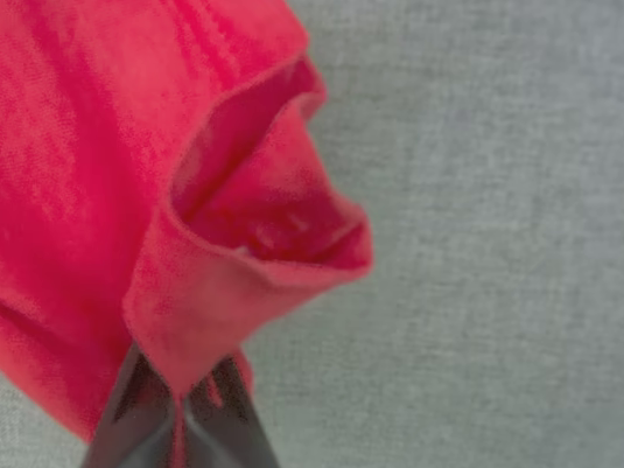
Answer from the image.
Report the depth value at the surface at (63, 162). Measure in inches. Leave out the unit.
4.6
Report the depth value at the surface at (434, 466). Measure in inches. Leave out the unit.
6.2
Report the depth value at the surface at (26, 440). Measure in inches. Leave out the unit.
5.4
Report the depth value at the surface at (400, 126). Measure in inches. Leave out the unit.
5.4
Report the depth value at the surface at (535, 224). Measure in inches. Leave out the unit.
5.8
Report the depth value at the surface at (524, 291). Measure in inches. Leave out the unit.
6.0
